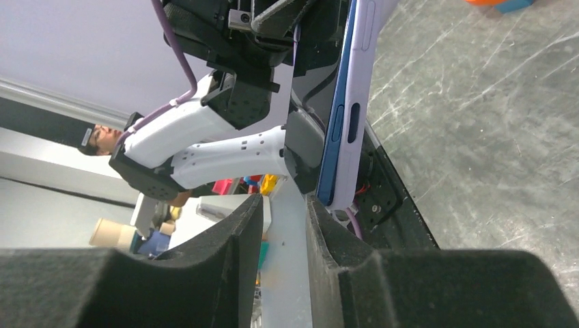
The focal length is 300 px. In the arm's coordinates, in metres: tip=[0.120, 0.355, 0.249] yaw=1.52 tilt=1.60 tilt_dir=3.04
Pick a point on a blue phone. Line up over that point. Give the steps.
Blue phone: pixel (326, 181)
Spot straight below the gripper: (557, 283)
Gap right in the picture ~ 0.012 m (measured parallel to the ground, though from here the point appears left of the landing spot)
Gap up in the picture ~ 0.011 m
Picture right, in the arm's axes = (cos(yaw), sin(yaw)) = (cos(1.52), sin(1.52)) = (0.051, 0.999)
Picture up, in the arm's axes = (-sin(yaw), cos(yaw)) = (-0.999, 0.051)
Move = gap right * picture right + gap up * picture up = 0.012 * (0.051, 0.999) + 0.011 * (-0.999, 0.051) = (-0.010, 0.013) m
Goal = tip + move = (0.120, 0.355) + (-0.010, 0.013) = (0.110, 0.368) m
Length of the move = sqrt((-0.010)**2 + 0.013**2) = 0.016 m
Lined up to begin with (within 0.02 m)? 0.016 < 0.02, so yes
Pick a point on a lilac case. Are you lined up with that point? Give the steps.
Lilac case: pixel (350, 150)
Spot straight below the gripper: (557, 283)
Gap right in the picture ~ 0.032 m (measured parallel to the ground, though from here the point appears left of the landing spot)
Gap up in the picture ~ 0.017 m
Picture right, in the arm's axes = (cos(yaw), sin(yaw)) = (cos(1.52), sin(1.52)) = (0.051, 0.999)
Picture up, in the arm's axes = (-sin(yaw), cos(yaw)) = (-0.999, 0.051)
Move = gap right * picture right + gap up * picture up = 0.032 * (0.051, 0.999) + 0.017 * (-0.999, 0.051) = (-0.015, 0.033) m
Goal = tip + move = (0.120, 0.355) + (-0.015, 0.033) = (0.105, 0.388) m
Length of the move = sqrt((-0.015)**2 + 0.033**2) = 0.036 m
Lined up (within 0.02 m)? 0.036 >= 0.02, so no
